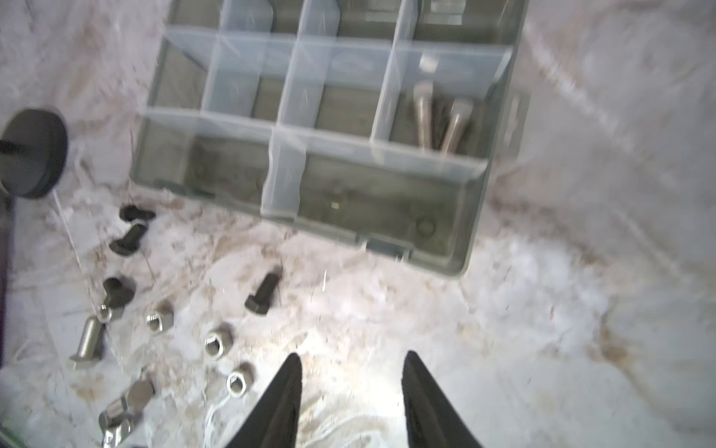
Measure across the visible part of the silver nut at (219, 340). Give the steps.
True size ≈ 2.7 cm
Edges: (206, 352), (229, 333)
Apparent size = √((229 - 206)² + (352 - 333)²) = 30 px
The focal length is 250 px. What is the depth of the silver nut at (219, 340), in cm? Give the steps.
Distance from the camera = focal length × true size / apparent size = 250 × 2.7 / 30 = 22.5 cm
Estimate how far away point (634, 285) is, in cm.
17.2
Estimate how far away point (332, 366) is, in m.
0.22
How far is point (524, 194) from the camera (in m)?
0.19
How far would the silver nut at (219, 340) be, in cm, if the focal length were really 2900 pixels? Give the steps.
Distance from the camera = focal length × true size / apparent size = 2900 × 2.7 / 30 = 261.0 cm
